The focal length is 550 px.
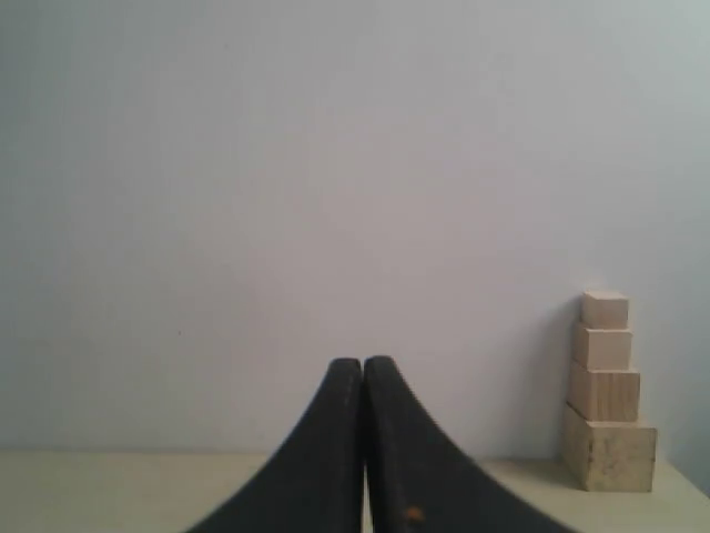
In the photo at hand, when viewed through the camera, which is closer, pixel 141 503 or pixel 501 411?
pixel 141 503

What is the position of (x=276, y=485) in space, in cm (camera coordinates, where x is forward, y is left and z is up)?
(7.1, 1.0, -3.1)

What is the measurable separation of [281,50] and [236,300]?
12.05 inches

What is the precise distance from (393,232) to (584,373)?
0.28m

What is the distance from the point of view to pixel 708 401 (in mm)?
706

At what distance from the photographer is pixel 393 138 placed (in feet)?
2.17

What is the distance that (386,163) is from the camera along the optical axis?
665 millimetres

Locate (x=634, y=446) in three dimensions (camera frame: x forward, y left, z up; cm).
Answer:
(63.5, -32.3, -23.2)

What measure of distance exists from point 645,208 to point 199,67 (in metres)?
0.56

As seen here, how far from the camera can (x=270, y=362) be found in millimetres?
692

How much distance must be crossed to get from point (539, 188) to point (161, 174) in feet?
1.51

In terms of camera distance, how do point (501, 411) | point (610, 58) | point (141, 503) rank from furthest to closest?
point (501, 411), point (610, 58), point (141, 503)

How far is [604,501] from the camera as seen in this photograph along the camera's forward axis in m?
0.62

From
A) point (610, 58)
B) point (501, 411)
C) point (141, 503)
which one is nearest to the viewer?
point (141, 503)

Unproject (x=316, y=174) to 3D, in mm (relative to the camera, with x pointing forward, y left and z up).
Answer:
(665, 44, 85)

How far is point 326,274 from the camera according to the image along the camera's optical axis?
2.230ft

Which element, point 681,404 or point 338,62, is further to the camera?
point 681,404

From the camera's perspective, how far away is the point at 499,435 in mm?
709

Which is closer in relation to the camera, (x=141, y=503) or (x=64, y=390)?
(x=141, y=503)

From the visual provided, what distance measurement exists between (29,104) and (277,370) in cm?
43.5

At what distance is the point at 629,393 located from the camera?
63.9 cm

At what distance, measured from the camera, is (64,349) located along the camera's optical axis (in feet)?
2.27

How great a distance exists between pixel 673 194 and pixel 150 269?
2.122 feet
